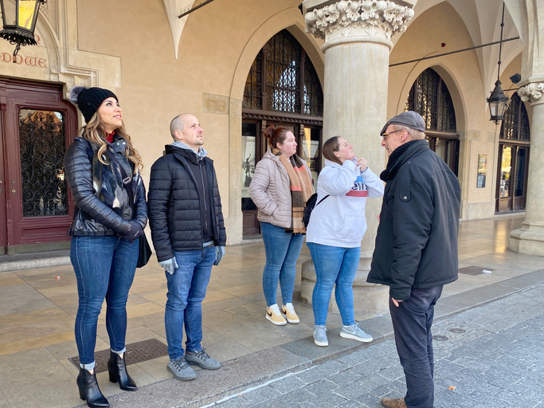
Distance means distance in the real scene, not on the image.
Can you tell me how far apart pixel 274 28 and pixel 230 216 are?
4.25 meters

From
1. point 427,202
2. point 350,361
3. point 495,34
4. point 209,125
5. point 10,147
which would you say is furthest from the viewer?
point 495,34

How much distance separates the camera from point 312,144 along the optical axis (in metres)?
11.0

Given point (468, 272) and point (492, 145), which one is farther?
point (492, 145)

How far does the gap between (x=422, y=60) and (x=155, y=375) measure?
12487 millimetres

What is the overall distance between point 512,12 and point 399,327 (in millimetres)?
8435

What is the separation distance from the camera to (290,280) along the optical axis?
4382 millimetres

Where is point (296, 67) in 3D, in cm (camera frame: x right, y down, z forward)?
(60, -332, 1055)

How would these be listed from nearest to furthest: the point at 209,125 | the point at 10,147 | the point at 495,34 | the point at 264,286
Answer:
the point at 264,286 < the point at 10,147 < the point at 209,125 < the point at 495,34

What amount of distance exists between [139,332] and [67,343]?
618 mm

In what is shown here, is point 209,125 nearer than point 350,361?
No

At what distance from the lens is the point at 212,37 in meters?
8.59

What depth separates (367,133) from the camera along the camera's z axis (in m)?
4.61

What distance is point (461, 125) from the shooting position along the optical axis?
14716 mm

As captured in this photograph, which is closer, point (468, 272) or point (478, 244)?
point (468, 272)

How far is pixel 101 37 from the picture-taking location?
7.19 meters

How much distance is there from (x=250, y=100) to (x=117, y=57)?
10.5 feet

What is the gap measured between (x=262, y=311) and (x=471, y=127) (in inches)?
499

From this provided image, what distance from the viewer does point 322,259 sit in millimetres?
3702

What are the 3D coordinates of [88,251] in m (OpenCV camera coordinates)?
(-1.11, 0.29, 2.59)

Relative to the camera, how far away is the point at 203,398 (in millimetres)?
2856

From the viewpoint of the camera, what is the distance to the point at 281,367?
3.33 meters

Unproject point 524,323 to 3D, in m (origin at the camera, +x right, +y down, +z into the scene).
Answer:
(2.66, 1.26, 4.64)
